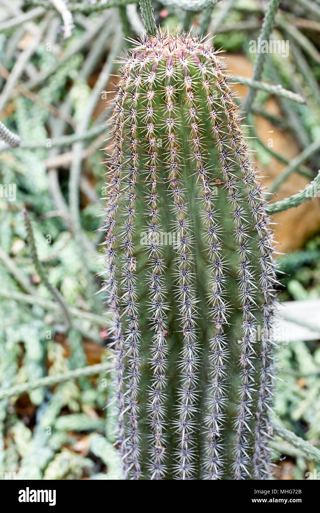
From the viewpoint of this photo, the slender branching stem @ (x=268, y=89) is 0.619 m away.
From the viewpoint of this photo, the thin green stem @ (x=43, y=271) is 0.660 m away.
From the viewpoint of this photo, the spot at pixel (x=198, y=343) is 0.531 m away.
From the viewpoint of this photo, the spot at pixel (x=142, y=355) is 0.535 m away.
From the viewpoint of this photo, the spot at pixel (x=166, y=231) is 0.507 m away.
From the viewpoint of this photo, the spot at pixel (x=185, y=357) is 0.526 m away.
